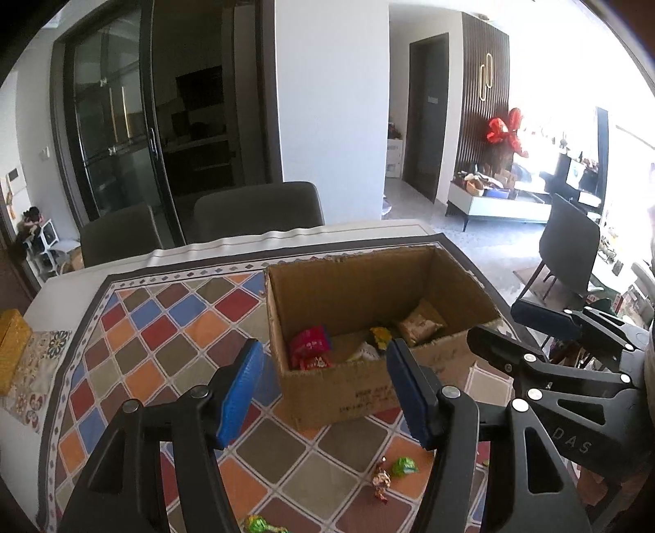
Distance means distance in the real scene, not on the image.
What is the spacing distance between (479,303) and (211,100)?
3595 mm

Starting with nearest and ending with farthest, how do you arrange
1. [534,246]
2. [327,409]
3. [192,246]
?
[327,409] < [192,246] < [534,246]

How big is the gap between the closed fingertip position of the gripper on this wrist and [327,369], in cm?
6.1

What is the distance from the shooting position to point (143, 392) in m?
0.29

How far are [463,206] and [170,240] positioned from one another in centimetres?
249.4

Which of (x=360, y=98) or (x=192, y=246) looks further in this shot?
(x=360, y=98)

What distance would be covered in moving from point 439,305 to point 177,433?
348 millimetres

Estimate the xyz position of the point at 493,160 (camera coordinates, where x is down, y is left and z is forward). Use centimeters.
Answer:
(-125.6, -179.2, 200.3)

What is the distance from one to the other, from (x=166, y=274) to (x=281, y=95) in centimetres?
102.4

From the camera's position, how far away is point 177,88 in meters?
2.16

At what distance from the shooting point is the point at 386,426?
0.27 meters

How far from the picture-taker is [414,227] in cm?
67.4

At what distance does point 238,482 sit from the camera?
8.37 inches

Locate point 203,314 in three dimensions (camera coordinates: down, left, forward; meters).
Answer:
(0.066, 0.225, 0.428)

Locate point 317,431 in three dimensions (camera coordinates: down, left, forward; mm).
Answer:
(190, 9, 273)

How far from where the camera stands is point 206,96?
7.758 ft

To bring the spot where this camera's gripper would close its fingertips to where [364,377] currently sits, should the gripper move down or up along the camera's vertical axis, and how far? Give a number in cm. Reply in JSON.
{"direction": "down", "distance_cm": 4.9}

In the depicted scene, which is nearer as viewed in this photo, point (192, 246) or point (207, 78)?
point (192, 246)

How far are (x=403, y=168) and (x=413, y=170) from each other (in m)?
0.15

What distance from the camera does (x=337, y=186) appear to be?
1.38 meters

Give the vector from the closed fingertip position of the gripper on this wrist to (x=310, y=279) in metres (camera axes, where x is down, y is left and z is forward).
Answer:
(-0.034, 0.016, 0.174)

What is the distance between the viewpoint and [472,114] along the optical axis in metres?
1.74

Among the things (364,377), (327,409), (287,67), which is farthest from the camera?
(287,67)

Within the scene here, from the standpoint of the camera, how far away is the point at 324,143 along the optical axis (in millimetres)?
1202

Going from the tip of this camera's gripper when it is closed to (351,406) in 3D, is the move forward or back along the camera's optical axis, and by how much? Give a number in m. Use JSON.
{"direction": "forward", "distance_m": 0.111}

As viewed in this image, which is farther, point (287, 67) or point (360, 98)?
point (360, 98)

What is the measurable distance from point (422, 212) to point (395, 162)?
47.62 inches
